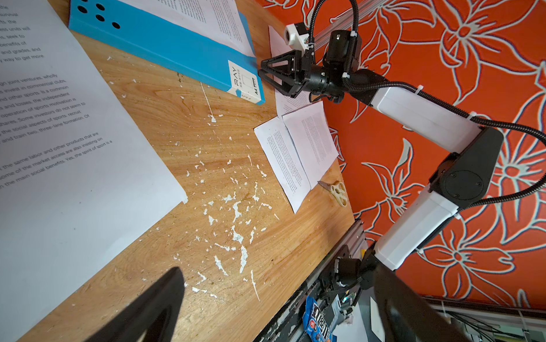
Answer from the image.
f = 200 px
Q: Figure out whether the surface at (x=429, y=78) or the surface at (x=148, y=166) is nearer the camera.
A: Between the surface at (x=148, y=166) and the surface at (x=429, y=78), the lens is nearest to the surface at (x=148, y=166).
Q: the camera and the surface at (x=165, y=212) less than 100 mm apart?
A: no
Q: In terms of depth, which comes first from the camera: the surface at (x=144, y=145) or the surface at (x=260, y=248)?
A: Of the surface at (x=144, y=145) and the surface at (x=260, y=248), the lower depth value goes to the surface at (x=144, y=145).
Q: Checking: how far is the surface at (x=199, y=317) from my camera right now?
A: The surface at (x=199, y=317) has a depth from the camera of 264 mm.
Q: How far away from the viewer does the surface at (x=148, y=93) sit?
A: The camera sees the surface at (x=148, y=93) at a depth of 274 mm.
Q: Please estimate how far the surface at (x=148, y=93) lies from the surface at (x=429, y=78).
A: distance from the surface at (x=148, y=93) to the surface at (x=429, y=78) is roughly 799 mm
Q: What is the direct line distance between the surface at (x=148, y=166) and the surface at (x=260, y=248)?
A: The distance of the surface at (x=148, y=166) from the surface at (x=260, y=248) is about 225 mm.
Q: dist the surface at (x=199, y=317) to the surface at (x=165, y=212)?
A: The vector from the surface at (x=199, y=317) to the surface at (x=165, y=212) has a length of 135 mm.
